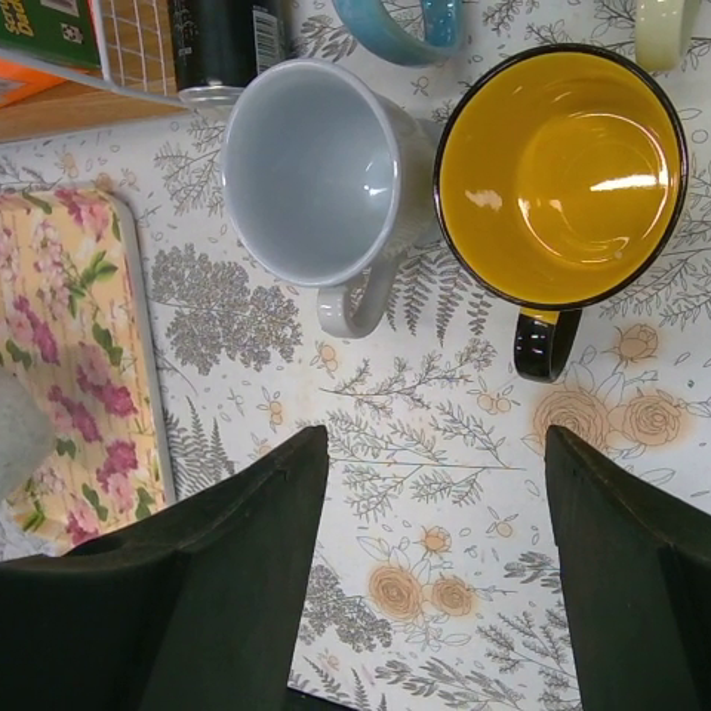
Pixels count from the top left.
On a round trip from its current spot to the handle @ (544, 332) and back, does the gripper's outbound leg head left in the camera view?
no

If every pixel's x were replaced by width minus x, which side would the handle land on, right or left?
left

